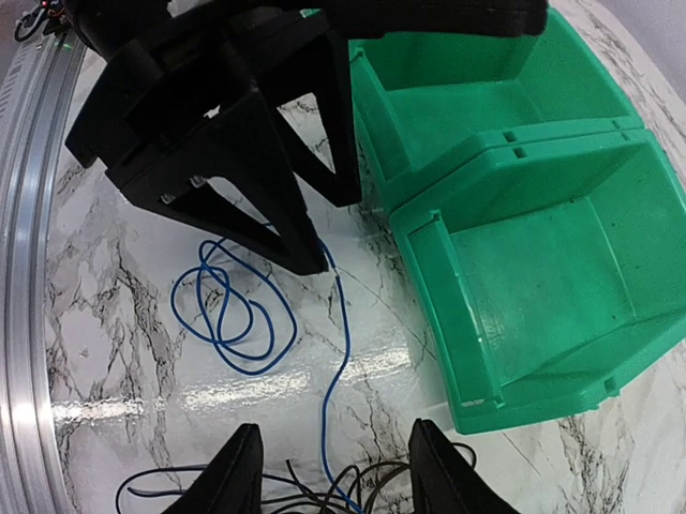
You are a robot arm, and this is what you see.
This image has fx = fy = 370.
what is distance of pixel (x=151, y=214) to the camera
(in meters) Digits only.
0.224
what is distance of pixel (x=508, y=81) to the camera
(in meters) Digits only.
0.272
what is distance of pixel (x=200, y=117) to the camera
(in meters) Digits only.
0.099
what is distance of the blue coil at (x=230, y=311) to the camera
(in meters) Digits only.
0.205
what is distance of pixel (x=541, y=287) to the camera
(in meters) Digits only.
0.212
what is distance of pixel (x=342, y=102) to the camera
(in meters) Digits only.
0.139
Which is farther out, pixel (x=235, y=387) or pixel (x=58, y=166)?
pixel (x=58, y=166)
